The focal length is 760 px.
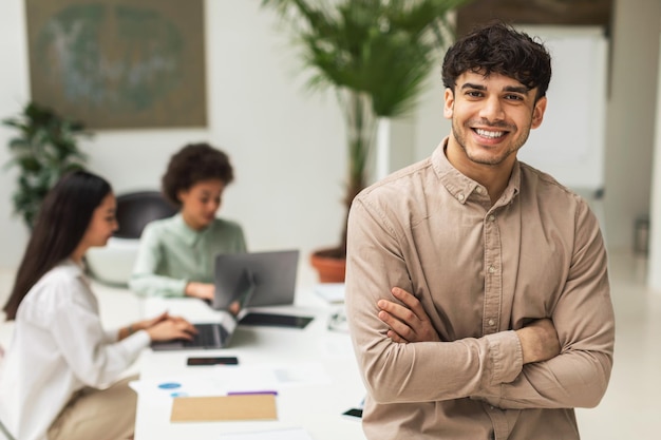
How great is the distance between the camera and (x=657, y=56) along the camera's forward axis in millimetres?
7375

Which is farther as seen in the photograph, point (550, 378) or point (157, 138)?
point (157, 138)

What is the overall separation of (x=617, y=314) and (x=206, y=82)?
160 inches

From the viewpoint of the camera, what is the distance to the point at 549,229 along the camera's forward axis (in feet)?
5.45

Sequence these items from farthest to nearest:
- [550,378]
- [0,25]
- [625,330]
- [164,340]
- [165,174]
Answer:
[0,25], [625,330], [165,174], [164,340], [550,378]

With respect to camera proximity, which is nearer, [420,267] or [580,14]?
[420,267]

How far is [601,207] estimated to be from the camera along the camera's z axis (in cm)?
747

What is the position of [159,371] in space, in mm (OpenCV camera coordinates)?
(-523, 466, 2314)

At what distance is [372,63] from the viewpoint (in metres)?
4.29

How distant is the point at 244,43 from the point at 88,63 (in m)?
1.40

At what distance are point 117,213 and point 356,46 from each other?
3011 mm

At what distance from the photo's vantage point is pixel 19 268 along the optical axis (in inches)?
95.8

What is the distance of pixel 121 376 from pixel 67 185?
161cm

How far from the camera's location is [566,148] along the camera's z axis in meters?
7.34

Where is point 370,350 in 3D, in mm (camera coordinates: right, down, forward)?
(83, 275, 1585)

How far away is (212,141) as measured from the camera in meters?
7.05

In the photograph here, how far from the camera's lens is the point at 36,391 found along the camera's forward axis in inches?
91.0

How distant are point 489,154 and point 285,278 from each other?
62.2 inches

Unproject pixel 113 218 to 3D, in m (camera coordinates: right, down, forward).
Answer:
(-0.74, 0.00, 2.58)

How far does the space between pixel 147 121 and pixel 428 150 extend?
281cm

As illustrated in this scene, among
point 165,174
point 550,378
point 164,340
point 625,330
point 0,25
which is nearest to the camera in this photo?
point 550,378

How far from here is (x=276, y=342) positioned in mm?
2643

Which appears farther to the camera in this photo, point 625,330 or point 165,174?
point 625,330
